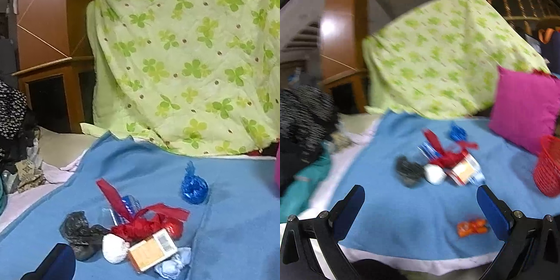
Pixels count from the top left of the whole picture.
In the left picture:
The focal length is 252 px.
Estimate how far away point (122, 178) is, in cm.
81.2
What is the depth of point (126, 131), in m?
1.202
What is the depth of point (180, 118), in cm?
107.3
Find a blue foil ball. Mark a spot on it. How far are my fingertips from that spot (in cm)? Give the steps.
Where the fingertips would meet: at (179, 241), depth ≈ 12.9 cm
Blue foil ball: at (194, 188), depth ≈ 61.9 cm
Ahead = object depth − fingertip depth = 61.9 − 12.9 = 49.0 cm
Right of the fingertips ≈ 4.3 cm
Down from the fingertips ≈ 0.5 cm
Straight-line distance = √(ahead² + right² + down²) = √(49.0² + 4.3² + 0.5²) = 49.2 cm
